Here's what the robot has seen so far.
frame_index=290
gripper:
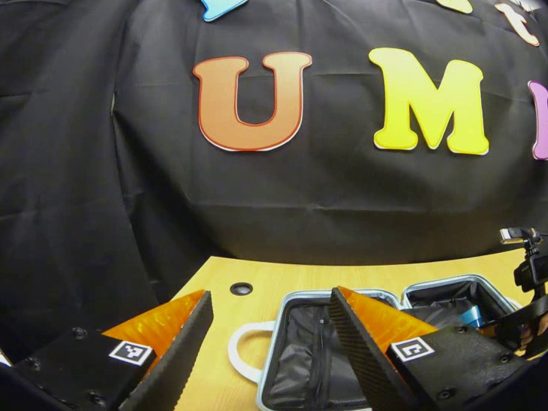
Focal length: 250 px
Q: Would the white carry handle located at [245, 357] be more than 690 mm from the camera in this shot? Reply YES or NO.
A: NO
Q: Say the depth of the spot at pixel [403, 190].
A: It's roughly 502 mm from the lens.
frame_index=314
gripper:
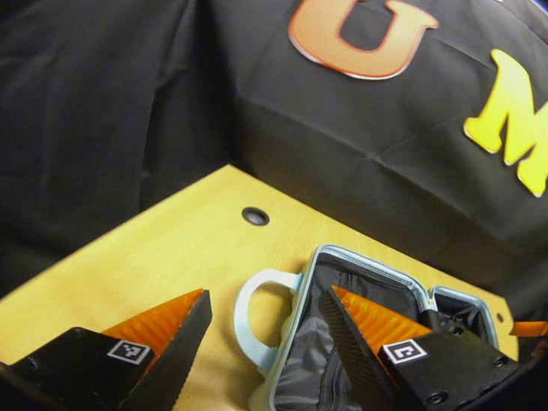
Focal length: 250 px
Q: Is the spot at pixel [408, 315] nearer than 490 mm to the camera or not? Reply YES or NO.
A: YES
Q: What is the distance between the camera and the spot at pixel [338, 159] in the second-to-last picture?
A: It's 514 mm away.
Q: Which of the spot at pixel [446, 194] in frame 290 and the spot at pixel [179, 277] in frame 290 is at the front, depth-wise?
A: The spot at pixel [446, 194] in frame 290 is closest.
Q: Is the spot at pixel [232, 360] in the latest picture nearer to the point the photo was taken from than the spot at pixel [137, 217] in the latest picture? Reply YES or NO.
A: YES
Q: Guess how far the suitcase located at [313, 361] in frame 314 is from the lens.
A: Somewhere near 182 mm.
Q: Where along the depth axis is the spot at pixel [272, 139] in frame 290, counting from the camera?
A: The depth is 527 mm.
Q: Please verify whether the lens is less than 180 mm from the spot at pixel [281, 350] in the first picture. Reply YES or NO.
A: NO
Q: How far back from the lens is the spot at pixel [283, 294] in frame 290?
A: Close to 470 mm.
